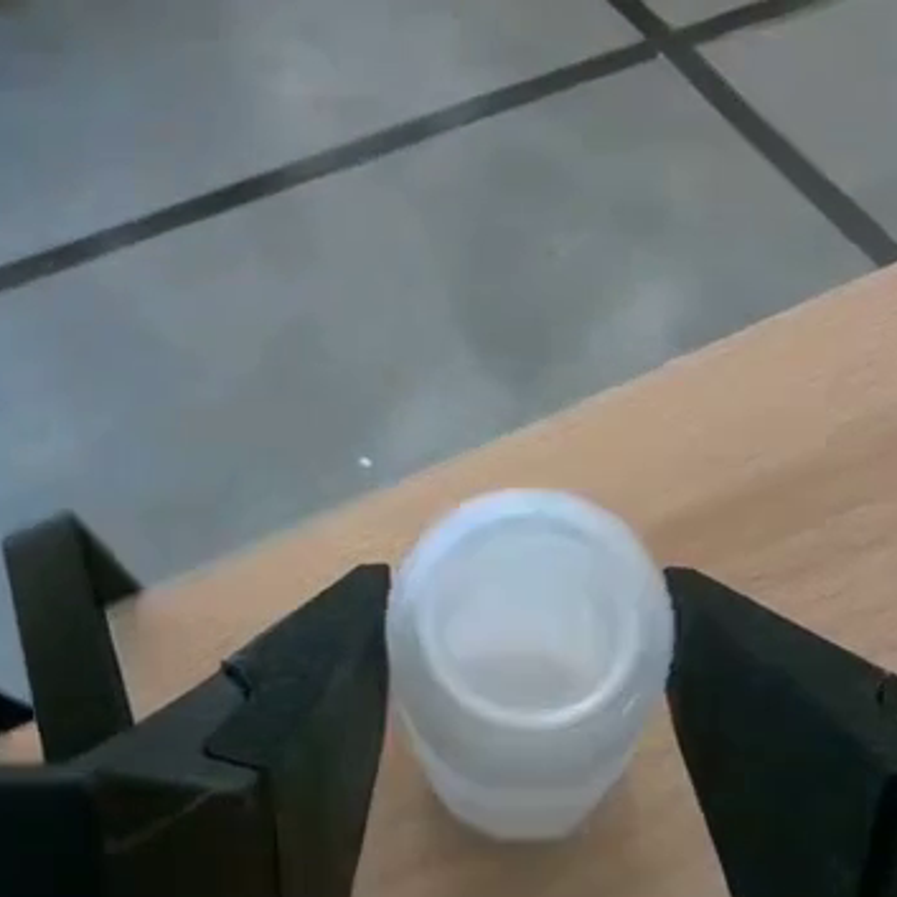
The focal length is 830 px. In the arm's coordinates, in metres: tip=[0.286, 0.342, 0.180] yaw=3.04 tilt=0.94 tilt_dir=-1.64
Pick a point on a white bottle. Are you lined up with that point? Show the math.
White bottle: at (529, 618)
Spot straight below the gripper: (541, 608)
Gap right in the picture ≈ -0.002 m
Gap up in the picture ≈ -0.008 m
Picture right, in the arm's axes = (cos(yaw), sin(yaw)) = (cos(3.04), sin(3.04)) = (-0.995, 0.101)
Picture up, in the arm's axes = (-sin(yaw), cos(yaw)) = (-0.101, -0.995)
Move = gap right · picture right + gap up · picture up = -0.002 · (-0.995, 0.101) + (-0.008) · (-0.101, -0.995) = (0.003, 0.008) m
New position = tip + move = (0.286, 0.342) + (0.003, 0.008) = (0.289, 0.350) m
Distance to move = √(0.003² + 0.008²) = 0.009 m
Lined up (within 0.02 m)? 0.009 < 0.02, so yes
